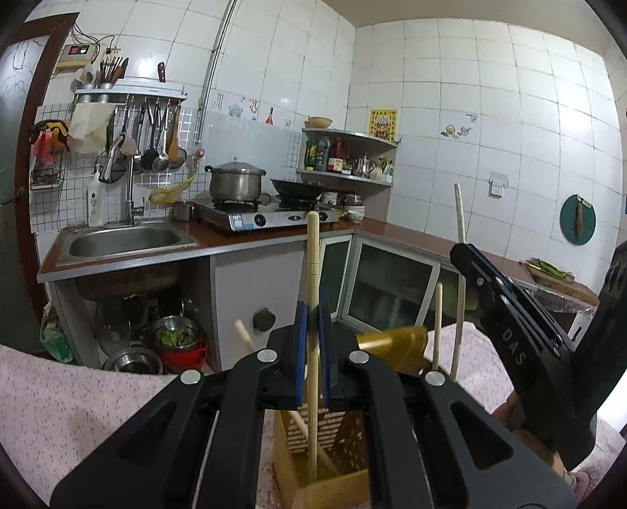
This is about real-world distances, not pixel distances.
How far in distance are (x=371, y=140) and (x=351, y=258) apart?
2.918ft

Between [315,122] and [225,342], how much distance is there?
1536mm

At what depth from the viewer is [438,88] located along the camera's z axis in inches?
54.76

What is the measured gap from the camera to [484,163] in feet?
4.34

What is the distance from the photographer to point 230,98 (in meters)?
1.16

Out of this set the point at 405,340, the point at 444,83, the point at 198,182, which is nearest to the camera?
the point at 405,340

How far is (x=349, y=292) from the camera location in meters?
1.54

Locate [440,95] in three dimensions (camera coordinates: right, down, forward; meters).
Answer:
(0.980, -1.214, 1.399)

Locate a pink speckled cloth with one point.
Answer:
(74, 413)

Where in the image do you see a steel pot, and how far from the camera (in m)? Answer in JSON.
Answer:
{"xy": [235, 181], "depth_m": 0.988}

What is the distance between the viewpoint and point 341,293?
157.4cm

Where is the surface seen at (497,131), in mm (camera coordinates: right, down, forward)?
(1294, -855, 1197)

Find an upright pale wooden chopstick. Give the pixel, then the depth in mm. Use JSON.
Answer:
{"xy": [312, 266], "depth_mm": 122}

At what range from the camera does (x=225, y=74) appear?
1.07 m

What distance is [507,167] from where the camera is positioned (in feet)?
3.98

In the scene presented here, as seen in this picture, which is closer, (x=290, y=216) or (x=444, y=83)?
(x=290, y=216)

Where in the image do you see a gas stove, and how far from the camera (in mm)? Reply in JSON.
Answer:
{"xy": [269, 218], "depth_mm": 1030}

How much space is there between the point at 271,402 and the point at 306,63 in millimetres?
2038

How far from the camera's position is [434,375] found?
0.07m

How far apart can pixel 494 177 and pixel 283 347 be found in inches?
72.19

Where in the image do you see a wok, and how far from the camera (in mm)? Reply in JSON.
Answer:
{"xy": [297, 189], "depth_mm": 1299}

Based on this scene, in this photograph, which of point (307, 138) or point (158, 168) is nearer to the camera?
point (158, 168)

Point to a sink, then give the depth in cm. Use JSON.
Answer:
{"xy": [122, 238], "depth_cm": 71.6}
